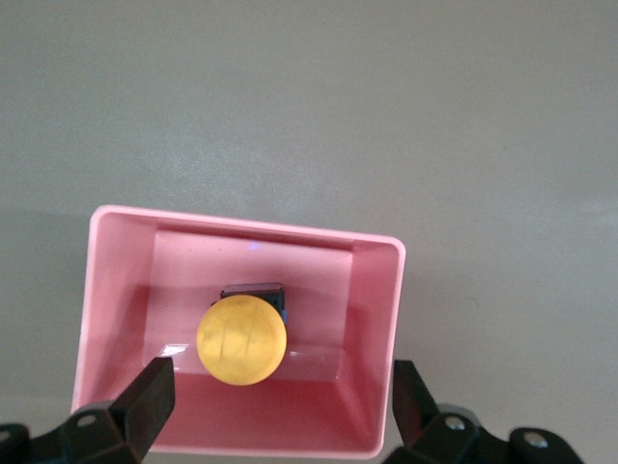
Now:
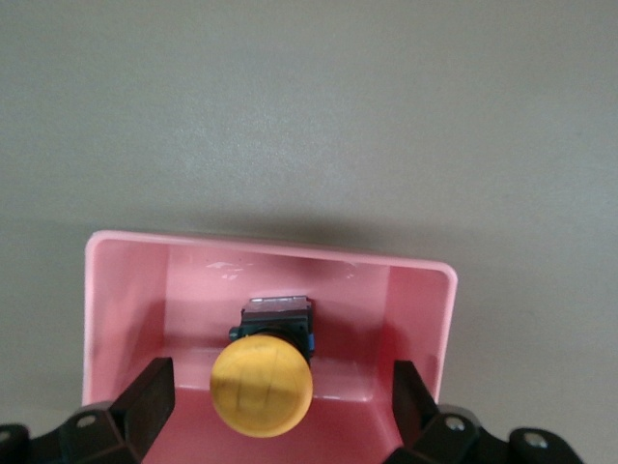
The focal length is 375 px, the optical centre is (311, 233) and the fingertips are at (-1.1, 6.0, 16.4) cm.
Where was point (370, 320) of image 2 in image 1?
[335, 305]
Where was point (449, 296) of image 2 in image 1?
[399, 267]
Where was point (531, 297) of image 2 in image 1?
[473, 284]
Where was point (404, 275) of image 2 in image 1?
[364, 254]
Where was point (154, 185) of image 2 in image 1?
[143, 181]
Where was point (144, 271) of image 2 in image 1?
[135, 251]
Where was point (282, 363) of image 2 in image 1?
[261, 317]
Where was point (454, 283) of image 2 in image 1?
[403, 255]
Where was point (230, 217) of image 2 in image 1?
[211, 210]
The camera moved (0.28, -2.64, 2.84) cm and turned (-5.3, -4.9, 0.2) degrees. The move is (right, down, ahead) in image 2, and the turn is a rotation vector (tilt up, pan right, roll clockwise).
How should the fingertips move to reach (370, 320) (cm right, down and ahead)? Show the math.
Match in image 1: (335, 305)
Lens distortion: small
Without the rotation = (335, 305) rotated by (5.3, 4.9, -0.2) degrees = (367, 270)
Shift in y = 270 − 320 = -50 px
Pixels from centre = 270 − 233 = 37 px
Depth = (focal length × move down − pixels from centre × move ahead) ÷ shift = (375 × (-2.64) − 37 × 2.84) ÷ (-50) = (-990 − 105.08) ÷ (-50) = -1095.08 ÷ (-50) = 21.9 cm
Right of the camera = (x − centre x) × depth ÷ focal length = (370 − 311) × 21.9 ÷ 375 = 3.4 cm
Down from the camera = (y − centre y) × depth ÷ focal length = (320 − 233) × 21.9 ÷ 375 = 5.1 cm
Offset = (right, down, depth) − fingertips = (3.4, 5.1, 21.9) − (-1.1, 6.0, 16.4) = (4.5, -0.9, 5.5) cm
If I closed now, would that point be between the fingertips? no
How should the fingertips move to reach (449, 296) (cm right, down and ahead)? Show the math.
Match in image 1: (399, 267)
Lens distortion: small
Without the rotation = (399, 267) rotated by (5.3, 4.9, -0.2) degrees = (433, 232)
Shift in y = 232 − 296 = -64 px
Pixels from centre = 232 − 233 = -1 px
Depth = (focal length × move down − pixels from centre × move ahead) ÷ shift = (375 × (-2.64) − (-1) × 2.84) ÷ (-64) = (-990 − (-2.84)) ÷ (-64) = -987.16 ÷ (-64) = 15.4 cm
Right of the camera = (x − centre x) × depth ÷ focal length = (449 − 311) × 15.4 ÷ 375 = 5.7 cm
Down from the camera = (y − centre y) × depth ÷ focal length = (296 − 233) × 15.4 ÷ 375 = 2.6 cm
Offset = (right, down, depth) − fingertips = (5.7, 2.6, 15.4) − (-1.1, 6.0, 16.4) = (6.8, -3.4, -1.0) cm
If I closed now, would that point be between the fingertips? no
